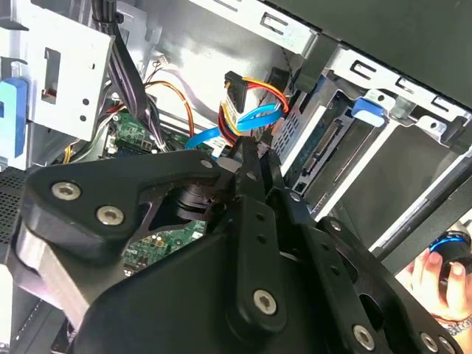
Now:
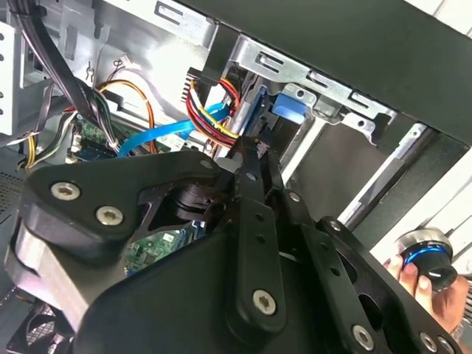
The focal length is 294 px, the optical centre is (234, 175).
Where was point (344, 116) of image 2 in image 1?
[415, 118]
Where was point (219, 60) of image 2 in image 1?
[315, 68]
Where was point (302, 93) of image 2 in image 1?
[382, 97]
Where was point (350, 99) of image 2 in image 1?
[433, 104]
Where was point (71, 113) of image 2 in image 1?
[109, 115]
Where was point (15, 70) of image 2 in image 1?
[103, 78]
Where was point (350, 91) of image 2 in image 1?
[435, 96]
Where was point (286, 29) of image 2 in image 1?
[386, 39]
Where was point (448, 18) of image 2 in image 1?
out of view
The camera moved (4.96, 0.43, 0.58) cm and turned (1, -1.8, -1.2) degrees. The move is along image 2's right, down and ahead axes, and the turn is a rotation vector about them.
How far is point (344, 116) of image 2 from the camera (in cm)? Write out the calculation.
Match in image 1: (415, 118)
Lens distortion: small
Without the rotation = (415, 118) rotated by (-1, 1.8, 1.2) degrees = (429, 126)
Parallax in x = 429 - 344 = 85 px
Pixels from centre = 429 - 234 = 195 px
Depth = (focal length · move right - pixels from centre · move ahead) / parallax = (294 · 4.96 - 195 · 0.58) / 85 = (1458.24 - 113.1) / 85 = 1345.14 / 85 = 15.8 cm
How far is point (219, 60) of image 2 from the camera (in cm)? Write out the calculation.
Match in image 1: (315, 68)
Lens distortion: small
Without the rotation = (315, 68) rotated by (-1, 1.8, 1.2) degrees = (327, 75)
Parallax in x = 327 - 219 = 108 px
Pixels from centre = 327 - 234 = 93 px
Depth = (focal length · move right - pixels from centre · move ahead) / parallax = (294 · 4.96 - 93 · 0.58) / 108 = (1458.24 - 53.94) / 108 = 1404.3 / 108 = 13.0 cm
